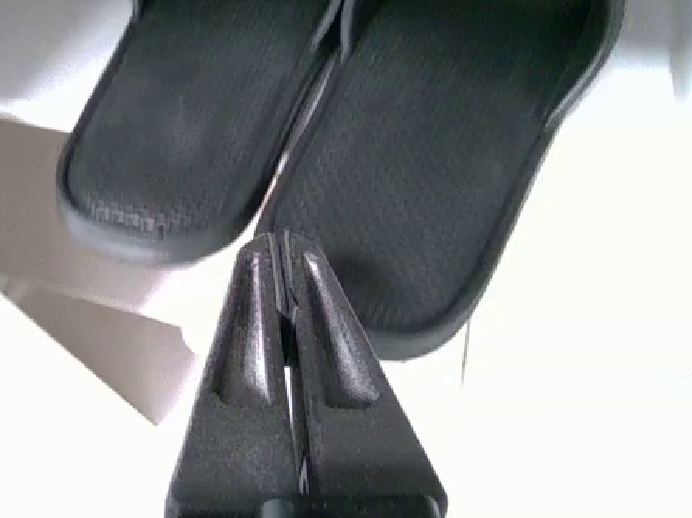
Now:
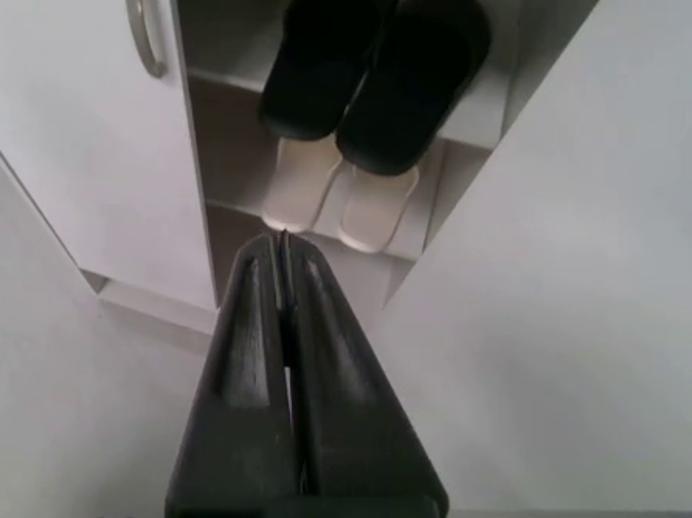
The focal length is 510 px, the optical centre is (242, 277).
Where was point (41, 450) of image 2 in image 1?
out of view
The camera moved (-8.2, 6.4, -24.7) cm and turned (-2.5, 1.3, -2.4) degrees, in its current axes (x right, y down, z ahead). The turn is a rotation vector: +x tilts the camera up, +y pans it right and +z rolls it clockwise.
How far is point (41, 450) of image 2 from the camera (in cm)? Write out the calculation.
In image 1: out of view, so can't triangulate
Depth ≈ 85.2 cm
